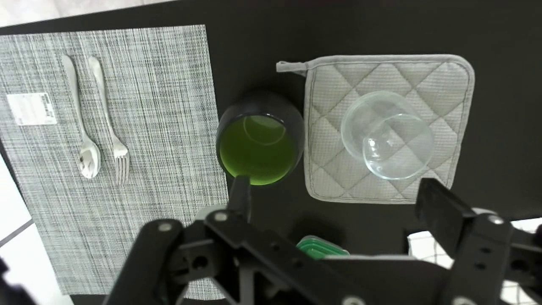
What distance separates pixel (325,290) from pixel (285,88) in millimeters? ~354 mm
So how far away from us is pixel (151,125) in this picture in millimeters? ~439 mm
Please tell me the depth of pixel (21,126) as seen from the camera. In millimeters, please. ~452 mm
